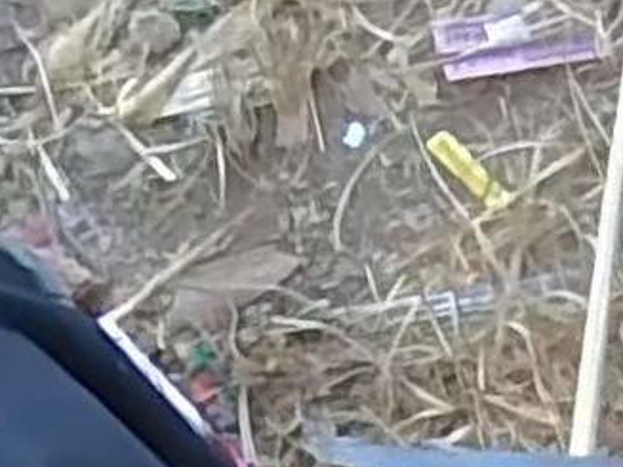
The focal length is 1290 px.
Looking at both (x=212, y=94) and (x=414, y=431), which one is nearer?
(x=414, y=431)

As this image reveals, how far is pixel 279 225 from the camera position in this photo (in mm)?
890

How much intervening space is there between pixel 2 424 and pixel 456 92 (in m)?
0.594

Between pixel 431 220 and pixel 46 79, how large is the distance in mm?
288

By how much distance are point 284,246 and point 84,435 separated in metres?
0.506

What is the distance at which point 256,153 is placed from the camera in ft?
2.974

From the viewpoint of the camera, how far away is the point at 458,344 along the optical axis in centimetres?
81.7

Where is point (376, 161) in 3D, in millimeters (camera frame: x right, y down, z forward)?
(45, -51, 905)

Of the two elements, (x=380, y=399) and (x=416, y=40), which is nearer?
(x=380, y=399)

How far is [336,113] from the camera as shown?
0.917 meters

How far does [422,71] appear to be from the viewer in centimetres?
91.7

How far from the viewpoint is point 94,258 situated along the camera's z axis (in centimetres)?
90.4

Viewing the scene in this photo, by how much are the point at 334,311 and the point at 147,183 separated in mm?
166

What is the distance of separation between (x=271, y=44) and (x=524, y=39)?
0.181m

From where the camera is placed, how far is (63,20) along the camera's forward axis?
0.943m

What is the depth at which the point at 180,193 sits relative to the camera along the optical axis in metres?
0.912

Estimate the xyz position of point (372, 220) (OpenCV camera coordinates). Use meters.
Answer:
(0.042, -0.009, 0.889)

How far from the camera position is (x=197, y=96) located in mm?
923

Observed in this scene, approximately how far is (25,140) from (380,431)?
32.3 cm

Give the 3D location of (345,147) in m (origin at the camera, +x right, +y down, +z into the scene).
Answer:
(0.024, -0.060, 0.910)
